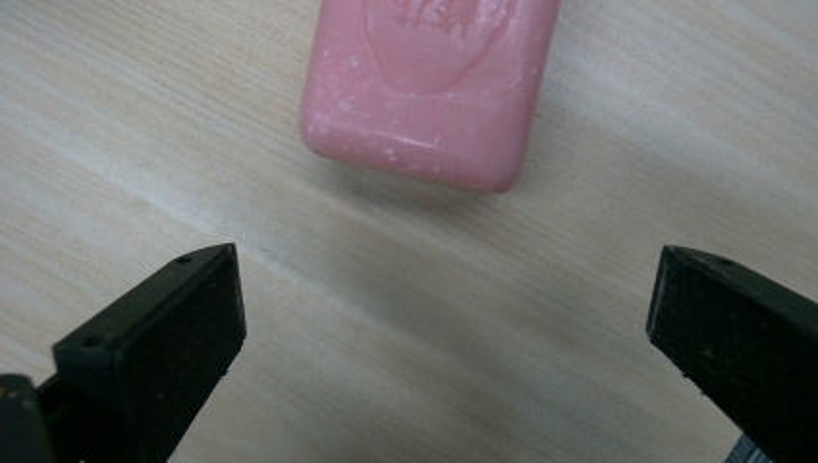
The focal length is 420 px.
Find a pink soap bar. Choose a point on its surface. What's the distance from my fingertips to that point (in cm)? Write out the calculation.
Where the fingertips would meet: pixel (441, 263), depth ≈ 11.2 cm
Pink soap bar: pixel (421, 91), depth ≈ 9.1 cm
Forward = object depth − fingertip depth = 9.1 − 11.2 = -2.1 cm
Right of the fingertips ≈ -0.6 cm
Down from the fingertips ≈ -3.9 cm
Straight-line distance = √(forward² + right² + down²) = √((-2.1)² + (-0.6)² + (-3.9)²) = 4.5 cm
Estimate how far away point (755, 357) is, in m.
0.066
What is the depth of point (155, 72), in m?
0.126
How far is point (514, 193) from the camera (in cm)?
12.1
